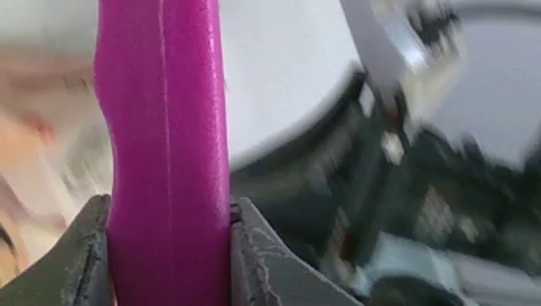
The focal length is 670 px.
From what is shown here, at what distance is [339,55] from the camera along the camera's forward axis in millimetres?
770

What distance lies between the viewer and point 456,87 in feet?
2.604

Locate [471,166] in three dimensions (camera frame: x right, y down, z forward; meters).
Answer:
(0.098, 0.007, 0.349)

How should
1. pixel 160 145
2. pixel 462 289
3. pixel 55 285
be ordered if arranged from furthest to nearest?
1. pixel 462 289
2. pixel 160 145
3. pixel 55 285

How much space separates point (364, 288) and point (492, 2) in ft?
1.503

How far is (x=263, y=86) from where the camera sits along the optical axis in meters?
0.651

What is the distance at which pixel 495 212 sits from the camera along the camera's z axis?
1.154ft

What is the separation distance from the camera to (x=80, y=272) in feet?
0.313

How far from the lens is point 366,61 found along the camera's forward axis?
32.39 inches

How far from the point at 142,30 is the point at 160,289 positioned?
0.148ft

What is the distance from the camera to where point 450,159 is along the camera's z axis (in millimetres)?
350

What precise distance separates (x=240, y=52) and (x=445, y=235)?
1.044 feet

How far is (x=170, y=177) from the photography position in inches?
4.55

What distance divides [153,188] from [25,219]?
0.329m

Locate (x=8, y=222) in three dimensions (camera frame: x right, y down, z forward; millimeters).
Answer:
(-163, 44, 399)

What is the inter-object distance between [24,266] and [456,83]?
55.0 cm

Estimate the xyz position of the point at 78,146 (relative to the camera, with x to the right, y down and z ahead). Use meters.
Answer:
(-0.128, -0.004, 0.431)

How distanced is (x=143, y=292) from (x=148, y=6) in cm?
5.0

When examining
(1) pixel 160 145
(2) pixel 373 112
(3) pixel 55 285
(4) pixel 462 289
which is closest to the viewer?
(3) pixel 55 285

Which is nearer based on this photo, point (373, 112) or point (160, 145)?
point (160, 145)

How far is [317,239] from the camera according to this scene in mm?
348

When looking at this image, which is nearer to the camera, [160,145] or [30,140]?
[160,145]
